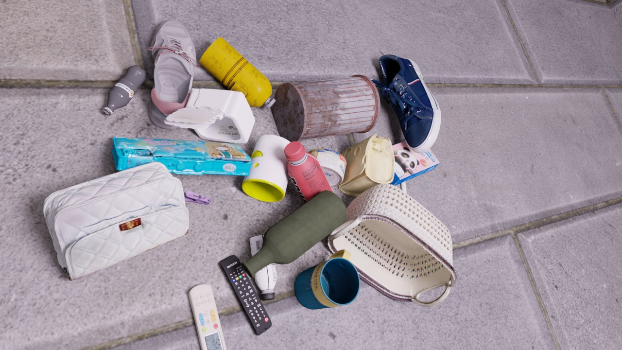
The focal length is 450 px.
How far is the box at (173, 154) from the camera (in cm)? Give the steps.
Endpoints: (112, 153), (251, 160)
Actual size ~ 24.5 cm
Size in the image = sqrt((251 - 112)**2 + (160 - 153)**2) = 139 px
Distance from the camera = focal length * actual size / size in the image = 450 * 24.5 / 139 = 79.3 cm
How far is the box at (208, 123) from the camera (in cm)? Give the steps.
Endpoints: (167, 116), (253, 125)
Actual size ~ 15.4 cm
Size in the image = sqrt((253 - 167)**2 + (125 - 116)**2) = 86 px
Distance from the camera = focal length * actual size / size in the image = 450 * 15.4 / 86 = 80.6 cm
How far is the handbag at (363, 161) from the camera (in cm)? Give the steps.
Endpoints: (388, 138), (341, 191)
Actual size ~ 15.2 cm
Size in the image = sqrt((388 - 341)**2 + (191 - 138)**2) = 71 px
Distance from the camera = focal length * actual size / size in the image = 450 * 15.2 / 71 = 96.3 cm
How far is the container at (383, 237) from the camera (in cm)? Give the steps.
Endpoints: (347, 206), (451, 289)
Actual size ~ 26.5 cm
Size in the image = sqrt((451 - 347)**2 + (289 - 206)**2) = 133 px
Distance from the camera = focal length * actual size / size in the image = 450 * 26.5 / 133 = 89.7 cm
